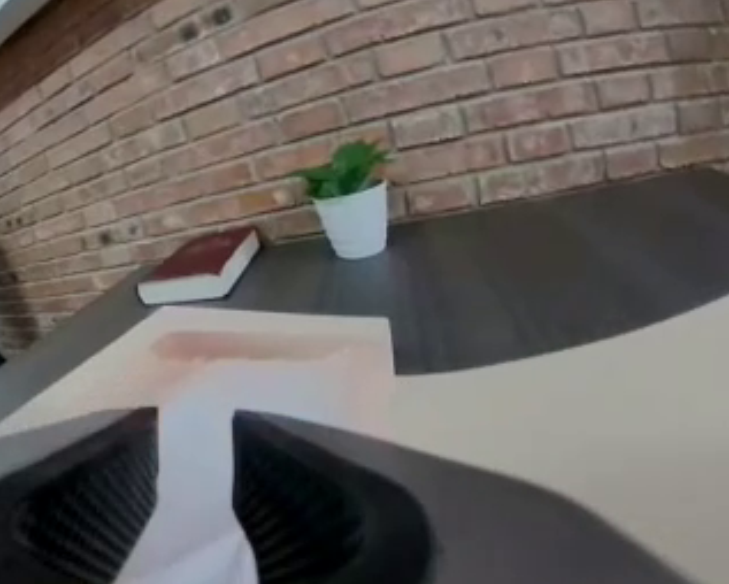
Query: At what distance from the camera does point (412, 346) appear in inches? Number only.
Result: 13.5
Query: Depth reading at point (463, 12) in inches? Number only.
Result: 19.6
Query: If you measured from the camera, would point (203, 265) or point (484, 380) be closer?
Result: point (484, 380)
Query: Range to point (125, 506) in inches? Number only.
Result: 2.9
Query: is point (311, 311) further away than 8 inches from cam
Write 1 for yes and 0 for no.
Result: 1
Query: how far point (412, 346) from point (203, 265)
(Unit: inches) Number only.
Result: 13.6
